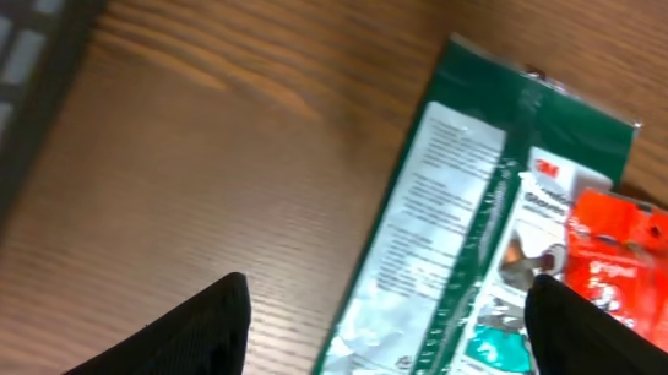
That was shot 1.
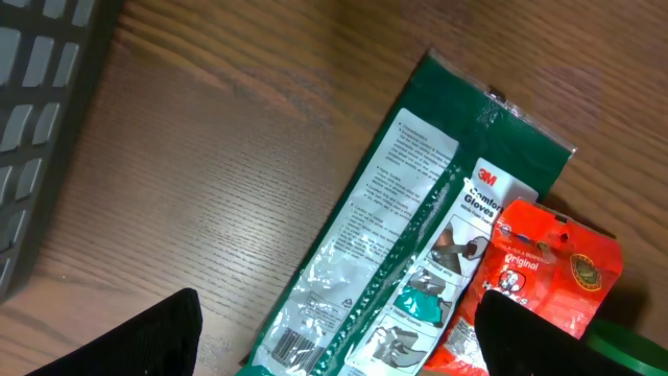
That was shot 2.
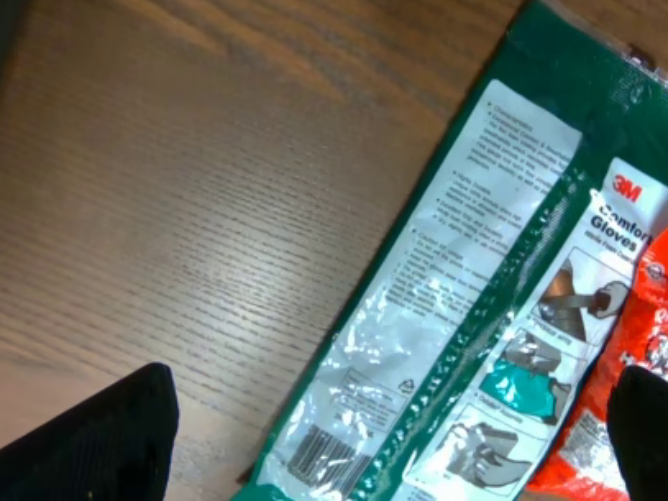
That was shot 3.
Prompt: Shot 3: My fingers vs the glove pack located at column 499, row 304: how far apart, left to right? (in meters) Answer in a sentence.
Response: My estimate is 0.054 meters to the right.

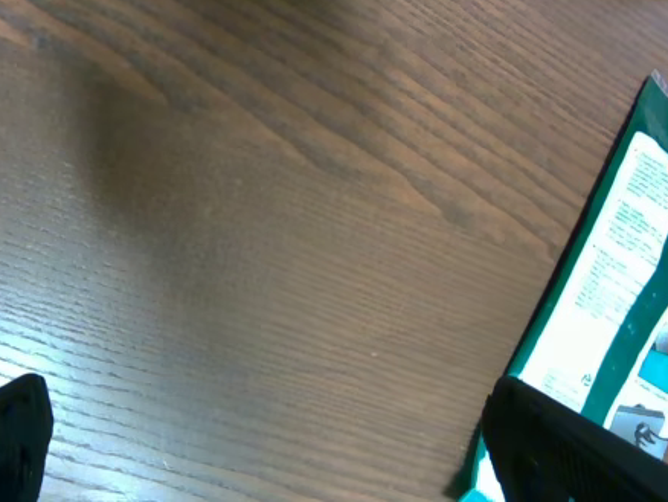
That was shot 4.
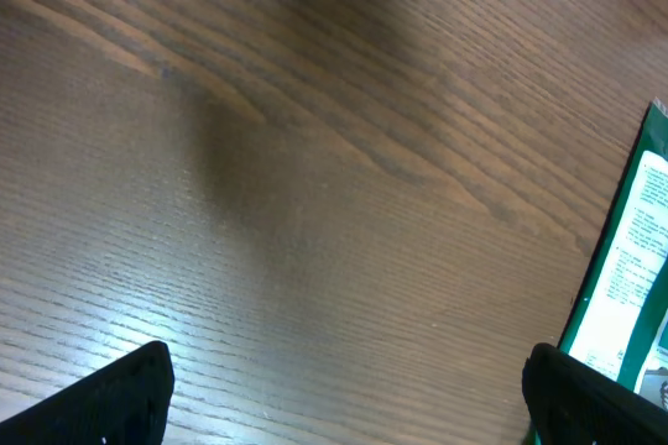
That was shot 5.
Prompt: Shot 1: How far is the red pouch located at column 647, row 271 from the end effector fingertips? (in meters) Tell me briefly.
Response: 0.207 meters.

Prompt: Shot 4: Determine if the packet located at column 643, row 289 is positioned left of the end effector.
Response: no

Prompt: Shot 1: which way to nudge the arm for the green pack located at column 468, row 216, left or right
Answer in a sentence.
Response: The answer is right.

